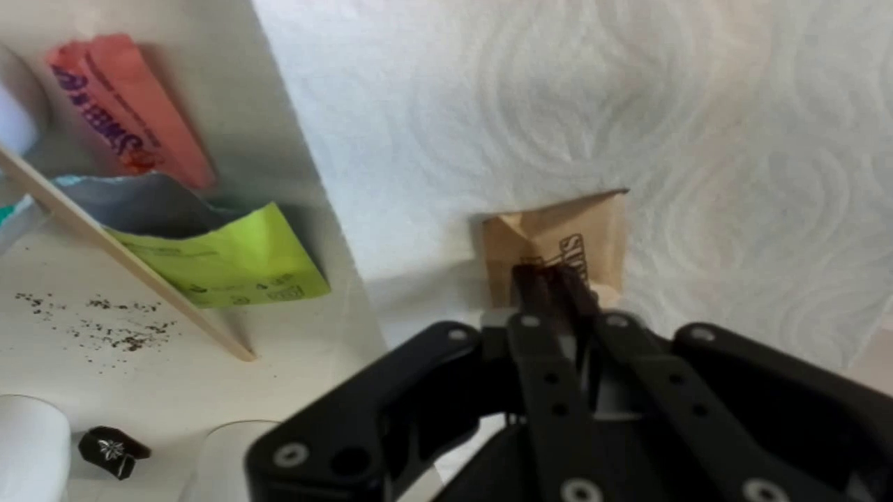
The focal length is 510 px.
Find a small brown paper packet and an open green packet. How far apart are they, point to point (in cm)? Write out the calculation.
Small brown paper packet: pixel (608, 238), depth ≈ 16.0 cm
Open green packet: pixel (230, 259), depth ≈ 15.0 cm
Difference across the image ≈ 11.4 cm
Depth difference = 16.0 - 15.0 = 1.0 cm
Distance = √(difference across the image² + depth difference²) = √(11.4² + 1.0²) = 11.4 cm
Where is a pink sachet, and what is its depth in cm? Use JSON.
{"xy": [129, 111], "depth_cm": 13.8}
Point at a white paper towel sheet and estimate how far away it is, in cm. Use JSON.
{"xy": [732, 173], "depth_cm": 15.0}
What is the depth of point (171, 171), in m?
0.15
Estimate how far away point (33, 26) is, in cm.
13.2
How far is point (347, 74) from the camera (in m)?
0.12
